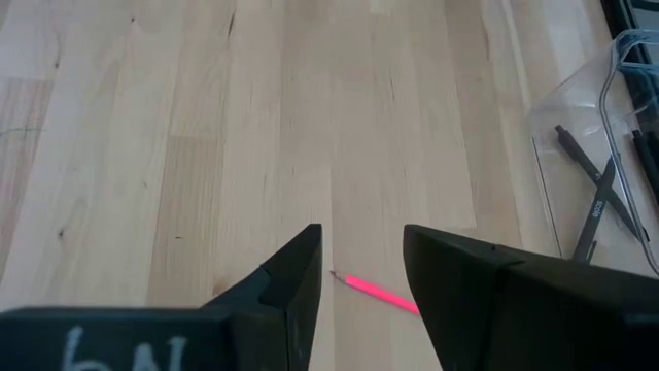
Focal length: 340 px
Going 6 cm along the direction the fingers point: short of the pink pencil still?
Yep.

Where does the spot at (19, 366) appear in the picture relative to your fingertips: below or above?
Below.

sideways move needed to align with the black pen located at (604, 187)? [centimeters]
29.9 cm right.

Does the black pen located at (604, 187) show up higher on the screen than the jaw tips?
Yep.

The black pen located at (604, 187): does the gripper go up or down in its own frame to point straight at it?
Down.

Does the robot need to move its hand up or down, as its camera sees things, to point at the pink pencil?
Down.

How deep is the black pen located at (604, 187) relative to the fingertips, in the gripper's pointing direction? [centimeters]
Around 25.1 cm.

